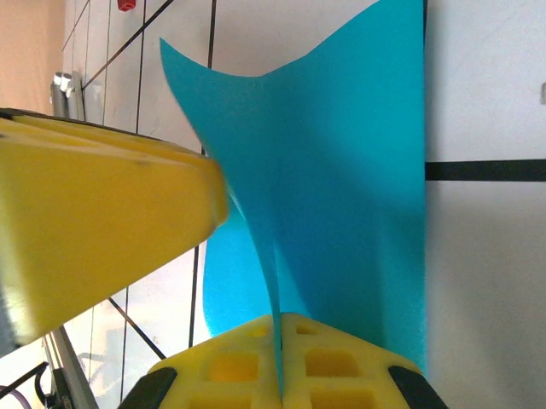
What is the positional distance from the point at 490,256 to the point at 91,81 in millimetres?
401

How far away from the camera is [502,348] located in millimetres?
62

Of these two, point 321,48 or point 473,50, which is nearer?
point 473,50

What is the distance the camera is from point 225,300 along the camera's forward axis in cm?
13.1

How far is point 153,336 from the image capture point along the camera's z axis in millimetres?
195

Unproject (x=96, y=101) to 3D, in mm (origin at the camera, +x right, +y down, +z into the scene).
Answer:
(-175, -106, 333)

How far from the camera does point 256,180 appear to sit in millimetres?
105

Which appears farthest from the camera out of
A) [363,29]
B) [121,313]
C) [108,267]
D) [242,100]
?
[121,313]

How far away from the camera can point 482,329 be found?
0.211 feet

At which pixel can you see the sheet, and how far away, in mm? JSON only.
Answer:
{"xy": [341, 187], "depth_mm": 88}

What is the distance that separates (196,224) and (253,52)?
0.085m

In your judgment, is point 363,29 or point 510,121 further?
point 363,29

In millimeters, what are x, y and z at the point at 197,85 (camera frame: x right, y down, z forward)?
(-30, -49, 133)

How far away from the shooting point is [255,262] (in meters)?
0.118

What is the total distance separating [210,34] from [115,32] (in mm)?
184

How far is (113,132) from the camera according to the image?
93 millimetres

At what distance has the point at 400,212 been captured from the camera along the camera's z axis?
7.6 centimetres

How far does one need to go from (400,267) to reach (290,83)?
0.207 feet
